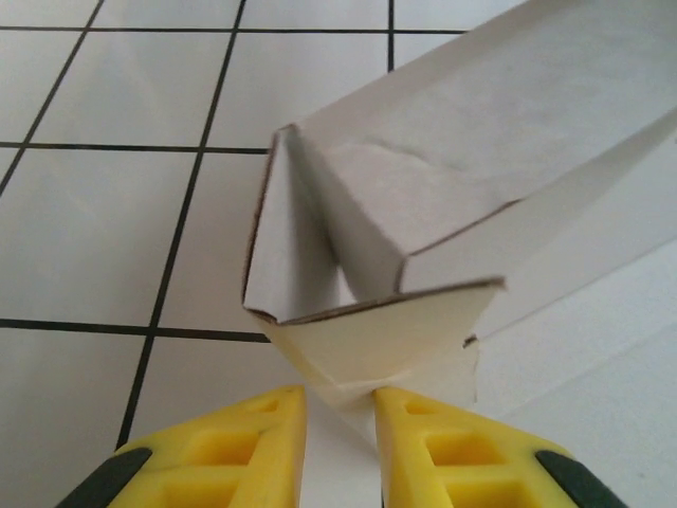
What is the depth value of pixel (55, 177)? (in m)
0.217 metres
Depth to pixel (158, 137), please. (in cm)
22.7 centimetres
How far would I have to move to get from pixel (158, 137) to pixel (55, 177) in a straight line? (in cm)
5.6 centimetres
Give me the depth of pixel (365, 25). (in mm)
265 millimetres
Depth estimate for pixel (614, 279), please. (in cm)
17.9 centimetres
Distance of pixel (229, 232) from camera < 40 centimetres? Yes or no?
Yes
